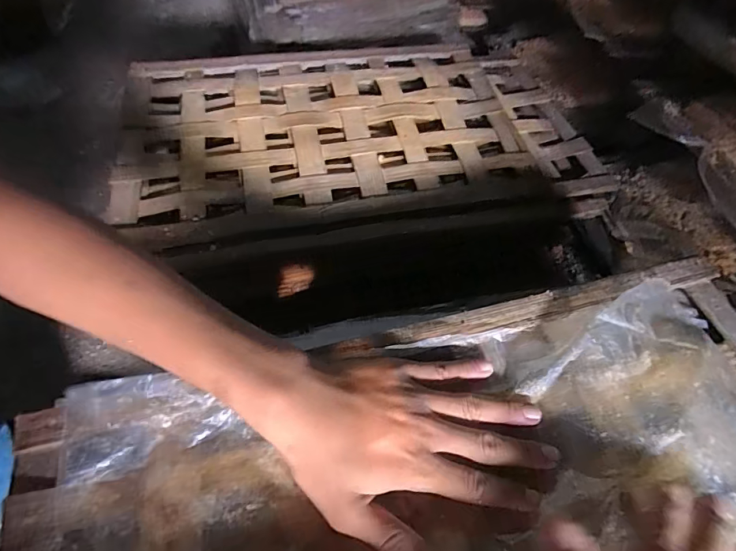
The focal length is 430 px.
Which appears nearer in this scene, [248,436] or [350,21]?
[248,436]

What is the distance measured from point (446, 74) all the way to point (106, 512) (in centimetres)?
66.7

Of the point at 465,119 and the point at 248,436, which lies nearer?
the point at 248,436

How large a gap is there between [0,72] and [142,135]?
2.433 ft

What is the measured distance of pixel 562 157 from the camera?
616mm

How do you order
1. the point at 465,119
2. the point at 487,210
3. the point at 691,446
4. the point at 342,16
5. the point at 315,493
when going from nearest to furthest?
1. the point at 315,493
2. the point at 691,446
3. the point at 487,210
4. the point at 465,119
5. the point at 342,16

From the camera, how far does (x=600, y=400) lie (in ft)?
0.96

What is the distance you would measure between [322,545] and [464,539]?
0.09 m

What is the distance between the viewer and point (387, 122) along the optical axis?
1.933 feet

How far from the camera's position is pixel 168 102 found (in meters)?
0.60

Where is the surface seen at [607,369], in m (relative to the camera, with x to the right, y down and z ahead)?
(0.170, 0.066, 0.302)

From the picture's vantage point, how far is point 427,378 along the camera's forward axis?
0.29 meters

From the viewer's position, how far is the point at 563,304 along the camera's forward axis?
0.34 metres

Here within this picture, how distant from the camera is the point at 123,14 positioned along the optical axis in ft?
3.80

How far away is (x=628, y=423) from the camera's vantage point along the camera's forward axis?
0.28 meters

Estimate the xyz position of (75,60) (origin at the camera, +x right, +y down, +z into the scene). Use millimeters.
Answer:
(-658, -484, 960)

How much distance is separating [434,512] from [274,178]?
40.4cm

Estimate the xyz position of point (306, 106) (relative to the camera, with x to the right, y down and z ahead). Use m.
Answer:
(-0.086, -0.236, 0.596)

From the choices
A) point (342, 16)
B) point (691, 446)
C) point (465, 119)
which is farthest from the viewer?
point (342, 16)

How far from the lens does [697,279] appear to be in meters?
0.36

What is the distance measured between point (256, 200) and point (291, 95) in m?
0.20

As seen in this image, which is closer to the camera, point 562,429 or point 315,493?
point 315,493

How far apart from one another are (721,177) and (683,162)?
18.7cm
